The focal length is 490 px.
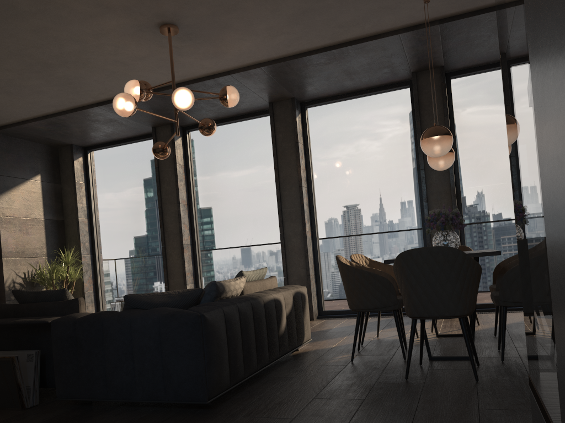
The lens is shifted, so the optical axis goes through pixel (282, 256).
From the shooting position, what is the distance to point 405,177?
6.34m

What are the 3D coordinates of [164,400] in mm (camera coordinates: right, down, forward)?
(-684, 834, 2815)

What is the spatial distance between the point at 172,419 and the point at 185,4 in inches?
132

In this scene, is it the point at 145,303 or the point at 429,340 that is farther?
the point at 429,340

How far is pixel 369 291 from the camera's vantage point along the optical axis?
369 centimetres

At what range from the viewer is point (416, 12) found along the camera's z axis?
15.1ft

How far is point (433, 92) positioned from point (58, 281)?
6227 mm

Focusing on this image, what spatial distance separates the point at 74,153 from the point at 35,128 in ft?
3.37

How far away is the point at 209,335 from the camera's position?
9.07ft

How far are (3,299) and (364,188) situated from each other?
17.4 feet

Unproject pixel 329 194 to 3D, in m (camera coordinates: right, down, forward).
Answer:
(0.65, -0.85, 6.70)

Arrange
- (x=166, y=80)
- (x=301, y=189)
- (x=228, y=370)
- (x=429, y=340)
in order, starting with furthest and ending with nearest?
1. (x=301, y=189)
2. (x=166, y=80)
3. (x=429, y=340)
4. (x=228, y=370)

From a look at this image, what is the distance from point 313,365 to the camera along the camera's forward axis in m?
3.74

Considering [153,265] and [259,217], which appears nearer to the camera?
[259,217]

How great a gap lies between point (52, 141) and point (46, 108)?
4.88 feet

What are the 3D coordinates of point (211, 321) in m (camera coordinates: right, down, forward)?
(-0.41, 0.37, 2.79)

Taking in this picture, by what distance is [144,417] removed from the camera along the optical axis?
2.78 meters

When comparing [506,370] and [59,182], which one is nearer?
[506,370]

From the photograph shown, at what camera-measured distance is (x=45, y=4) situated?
12.9ft

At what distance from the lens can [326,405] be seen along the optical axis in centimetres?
271

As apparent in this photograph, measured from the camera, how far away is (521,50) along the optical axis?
1.97ft

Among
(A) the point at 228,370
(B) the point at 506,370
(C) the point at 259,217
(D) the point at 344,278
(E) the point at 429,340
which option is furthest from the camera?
(C) the point at 259,217

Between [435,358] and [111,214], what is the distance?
6081 millimetres
